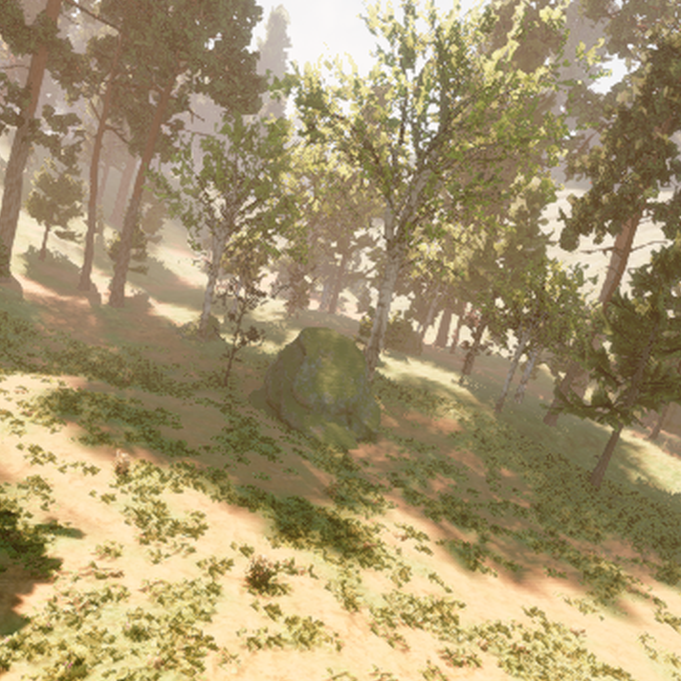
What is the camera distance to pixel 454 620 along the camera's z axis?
17.8 meters

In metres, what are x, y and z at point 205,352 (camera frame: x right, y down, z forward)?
(-8.71, 1.01, 39.57)

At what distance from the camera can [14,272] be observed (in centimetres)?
4404

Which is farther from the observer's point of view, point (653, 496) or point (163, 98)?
point (163, 98)

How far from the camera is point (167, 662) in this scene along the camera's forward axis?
1214 centimetres

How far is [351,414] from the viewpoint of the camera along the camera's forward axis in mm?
33215

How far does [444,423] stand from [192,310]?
23866mm

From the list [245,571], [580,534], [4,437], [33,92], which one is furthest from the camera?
[33,92]

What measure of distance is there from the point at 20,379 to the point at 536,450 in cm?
2811

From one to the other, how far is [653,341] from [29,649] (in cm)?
3201

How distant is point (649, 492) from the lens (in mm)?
35405

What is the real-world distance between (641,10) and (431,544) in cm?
4974

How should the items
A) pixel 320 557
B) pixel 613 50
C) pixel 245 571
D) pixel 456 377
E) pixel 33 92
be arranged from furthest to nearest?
pixel 613 50
pixel 456 377
pixel 33 92
pixel 320 557
pixel 245 571

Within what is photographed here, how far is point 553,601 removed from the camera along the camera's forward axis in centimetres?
2132

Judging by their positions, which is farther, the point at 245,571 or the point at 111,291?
the point at 111,291

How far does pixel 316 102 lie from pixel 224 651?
27.5 m

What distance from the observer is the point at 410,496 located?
89.5 feet

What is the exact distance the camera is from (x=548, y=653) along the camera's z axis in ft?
58.8

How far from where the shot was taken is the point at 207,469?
22.4 meters

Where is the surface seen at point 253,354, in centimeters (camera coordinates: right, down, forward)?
(-575, 116, 4042)

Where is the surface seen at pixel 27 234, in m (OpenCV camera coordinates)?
(-26.59, -8.69, 53.08)

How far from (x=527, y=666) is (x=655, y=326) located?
22102 millimetres

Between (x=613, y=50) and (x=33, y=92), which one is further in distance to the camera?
(x=613, y=50)
